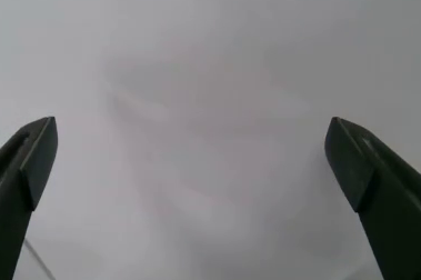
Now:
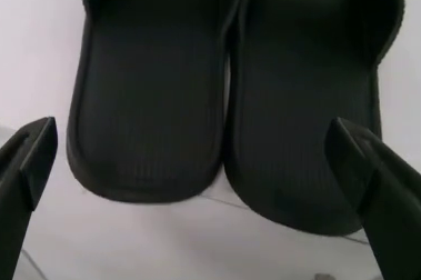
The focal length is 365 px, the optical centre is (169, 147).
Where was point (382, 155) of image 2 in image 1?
on the gripper
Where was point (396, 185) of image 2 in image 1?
on the gripper
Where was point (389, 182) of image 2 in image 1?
on the gripper
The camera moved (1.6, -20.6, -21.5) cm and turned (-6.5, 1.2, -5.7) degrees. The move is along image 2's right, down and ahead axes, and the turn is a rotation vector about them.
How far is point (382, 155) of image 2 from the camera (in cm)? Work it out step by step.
Match in image 1: it moves with the camera, so can't triangulate
Depth by eye ≈ 10.0 cm
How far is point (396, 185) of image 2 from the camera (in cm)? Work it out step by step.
Match in image 1: it moves with the camera, so can't triangulate
Depth by eye ≈ 9.1 cm
